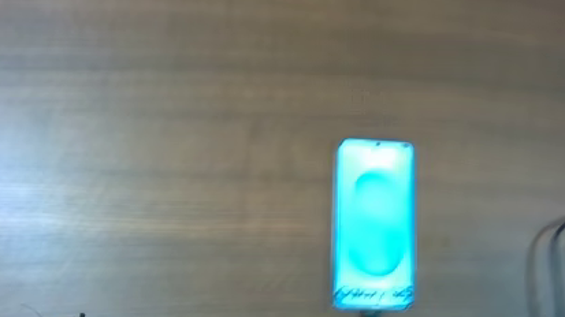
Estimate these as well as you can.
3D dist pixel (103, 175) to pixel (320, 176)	18.2 cm
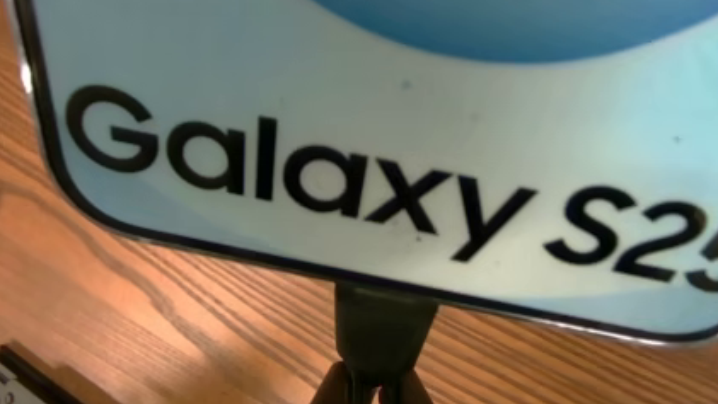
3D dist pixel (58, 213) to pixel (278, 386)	24.3 cm
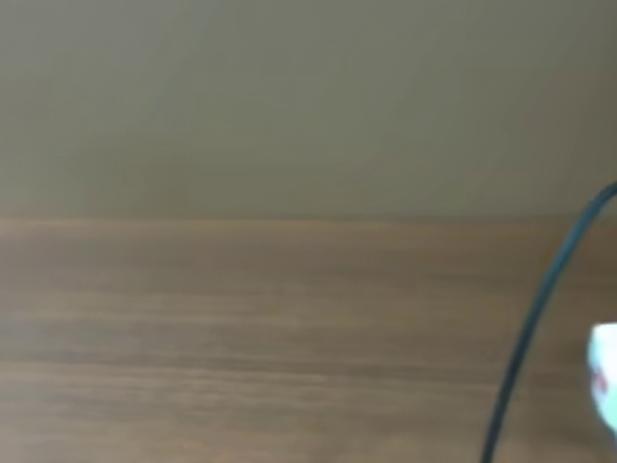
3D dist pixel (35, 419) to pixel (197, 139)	30.3 cm
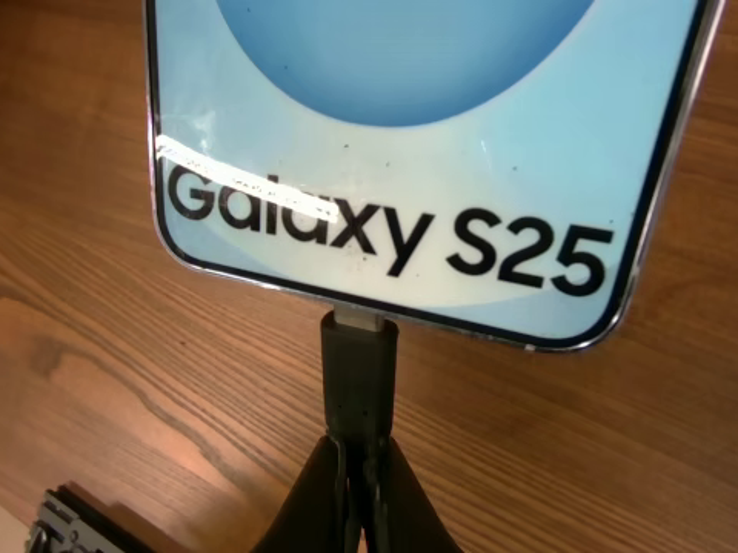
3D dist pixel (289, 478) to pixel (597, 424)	24.8 cm
